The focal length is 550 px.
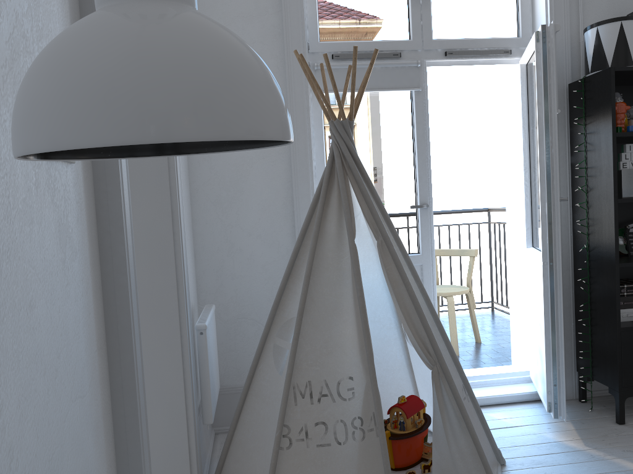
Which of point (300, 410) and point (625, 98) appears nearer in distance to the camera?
point (300, 410)

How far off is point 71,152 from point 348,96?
2571 millimetres

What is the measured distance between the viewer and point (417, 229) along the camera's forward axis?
2.99 metres

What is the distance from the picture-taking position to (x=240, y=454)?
209 cm

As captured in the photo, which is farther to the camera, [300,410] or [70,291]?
[300,410]

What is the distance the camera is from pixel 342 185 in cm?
203

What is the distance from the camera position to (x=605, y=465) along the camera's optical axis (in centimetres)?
223

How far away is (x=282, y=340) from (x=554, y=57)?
1706 mm

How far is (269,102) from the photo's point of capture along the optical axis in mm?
368

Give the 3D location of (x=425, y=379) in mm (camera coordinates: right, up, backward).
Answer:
(476, -605, -2391)

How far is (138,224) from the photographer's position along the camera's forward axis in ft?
6.20

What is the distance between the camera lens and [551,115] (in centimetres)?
245

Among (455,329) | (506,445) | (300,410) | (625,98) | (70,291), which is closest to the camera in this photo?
(70,291)

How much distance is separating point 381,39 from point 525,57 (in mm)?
747

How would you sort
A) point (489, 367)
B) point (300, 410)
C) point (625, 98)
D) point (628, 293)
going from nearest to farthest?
point (300, 410) < point (628, 293) < point (625, 98) < point (489, 367)

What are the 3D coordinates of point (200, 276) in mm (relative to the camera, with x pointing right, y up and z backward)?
(-577, -173, -2731)

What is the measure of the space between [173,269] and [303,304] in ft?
1.55

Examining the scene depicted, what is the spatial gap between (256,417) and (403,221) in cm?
138

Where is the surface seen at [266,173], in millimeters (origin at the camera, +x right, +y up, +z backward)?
(-252, 343, -2742)

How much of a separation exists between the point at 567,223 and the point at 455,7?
130 centimetres

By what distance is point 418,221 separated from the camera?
9.78ft

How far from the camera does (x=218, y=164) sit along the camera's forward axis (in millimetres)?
2714

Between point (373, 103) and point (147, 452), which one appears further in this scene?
point (373, 103)
